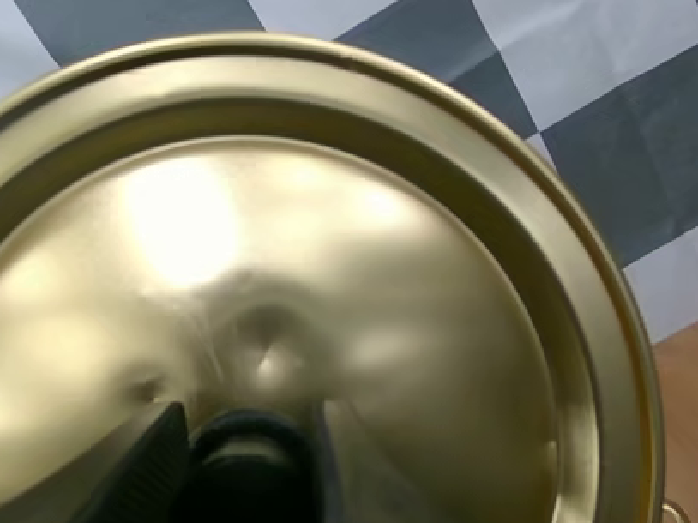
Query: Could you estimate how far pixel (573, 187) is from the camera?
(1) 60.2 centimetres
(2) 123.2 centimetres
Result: 1
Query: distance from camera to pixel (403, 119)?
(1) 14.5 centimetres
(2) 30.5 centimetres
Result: 1
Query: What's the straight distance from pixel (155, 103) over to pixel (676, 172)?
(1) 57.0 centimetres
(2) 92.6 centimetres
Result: 1
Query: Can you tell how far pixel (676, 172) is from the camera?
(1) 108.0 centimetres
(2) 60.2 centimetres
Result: 2
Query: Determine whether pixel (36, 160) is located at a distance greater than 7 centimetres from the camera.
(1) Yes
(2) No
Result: 1
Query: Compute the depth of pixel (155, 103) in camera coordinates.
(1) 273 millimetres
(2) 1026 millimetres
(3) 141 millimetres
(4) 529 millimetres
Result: 3
